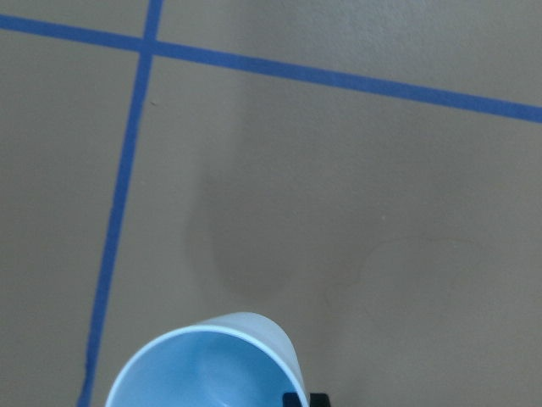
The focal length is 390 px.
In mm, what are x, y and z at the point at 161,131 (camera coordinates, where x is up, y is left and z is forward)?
(50, 77, 274)

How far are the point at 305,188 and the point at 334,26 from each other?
111mm

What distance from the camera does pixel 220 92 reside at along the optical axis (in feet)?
0.886

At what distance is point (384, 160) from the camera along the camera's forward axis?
0.860 ft

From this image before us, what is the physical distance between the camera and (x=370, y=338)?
0.264m

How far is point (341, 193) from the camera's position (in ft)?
0.868

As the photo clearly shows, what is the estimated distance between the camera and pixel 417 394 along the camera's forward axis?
0.861ft

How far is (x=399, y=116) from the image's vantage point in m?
0.261

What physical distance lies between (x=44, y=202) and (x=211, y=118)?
135 millimetres

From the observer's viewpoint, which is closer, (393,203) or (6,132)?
(393,203)

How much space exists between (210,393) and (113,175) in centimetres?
15.8

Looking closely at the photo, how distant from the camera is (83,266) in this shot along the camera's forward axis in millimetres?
280

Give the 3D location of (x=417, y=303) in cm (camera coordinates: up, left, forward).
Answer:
(-6.8, -9.8, 26.2)

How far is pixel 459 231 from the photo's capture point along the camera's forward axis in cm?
25.9

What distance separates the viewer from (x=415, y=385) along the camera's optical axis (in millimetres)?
263

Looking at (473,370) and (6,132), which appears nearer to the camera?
(473,370)

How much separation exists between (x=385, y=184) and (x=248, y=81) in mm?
117

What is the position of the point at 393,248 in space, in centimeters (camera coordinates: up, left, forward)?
(-3.1, -8.2, 26.3)

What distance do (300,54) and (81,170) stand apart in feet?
0.569

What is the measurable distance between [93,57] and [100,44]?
0.033 feet

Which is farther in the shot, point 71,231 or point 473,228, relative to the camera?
point 71,231
